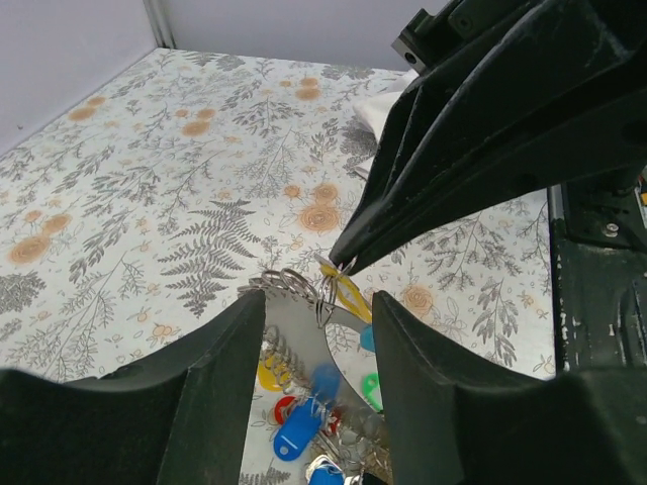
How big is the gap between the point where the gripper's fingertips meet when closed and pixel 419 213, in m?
0.049

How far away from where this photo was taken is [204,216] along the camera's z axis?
1.433 ft

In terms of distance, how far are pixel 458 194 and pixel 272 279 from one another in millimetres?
94

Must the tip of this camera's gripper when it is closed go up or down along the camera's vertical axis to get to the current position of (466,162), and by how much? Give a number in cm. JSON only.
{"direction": "up", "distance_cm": 4.5}

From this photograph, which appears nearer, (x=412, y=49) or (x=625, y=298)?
(x=412, y=49)

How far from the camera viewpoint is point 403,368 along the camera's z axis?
0.093 metres

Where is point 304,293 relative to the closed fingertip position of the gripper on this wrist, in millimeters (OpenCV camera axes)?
(-6, 2, 26)

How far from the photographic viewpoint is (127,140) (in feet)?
1.795

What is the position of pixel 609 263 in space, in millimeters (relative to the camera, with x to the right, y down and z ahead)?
(265, 15, 363)

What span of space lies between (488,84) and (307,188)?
1.189ft

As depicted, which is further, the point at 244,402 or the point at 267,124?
the point at 267,124

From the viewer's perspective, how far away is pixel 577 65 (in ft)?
0.292

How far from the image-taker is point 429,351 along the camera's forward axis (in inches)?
3.46

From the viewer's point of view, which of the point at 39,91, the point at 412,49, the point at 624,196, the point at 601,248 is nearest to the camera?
the point at 412,49

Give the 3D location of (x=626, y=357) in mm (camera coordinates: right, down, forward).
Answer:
(235, 86, 304)

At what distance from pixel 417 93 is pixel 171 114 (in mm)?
531

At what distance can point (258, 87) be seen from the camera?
2.088 ft

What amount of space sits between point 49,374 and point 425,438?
354 millimetres

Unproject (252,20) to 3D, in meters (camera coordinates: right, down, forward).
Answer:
(-0.137, -0.423, 0.726)

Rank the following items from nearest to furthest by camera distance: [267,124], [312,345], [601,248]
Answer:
[312,345] → [601,248] → [267,124]

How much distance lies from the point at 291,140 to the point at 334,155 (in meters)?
0.067

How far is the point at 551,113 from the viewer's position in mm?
105

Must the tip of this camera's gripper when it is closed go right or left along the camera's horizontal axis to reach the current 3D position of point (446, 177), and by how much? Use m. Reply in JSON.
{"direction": "right", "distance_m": 0.043}

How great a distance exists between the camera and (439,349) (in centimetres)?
9.0

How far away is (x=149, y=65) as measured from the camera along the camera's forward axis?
0.714 meters

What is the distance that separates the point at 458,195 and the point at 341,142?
0.409 m

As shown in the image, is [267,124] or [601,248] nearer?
[601,248]
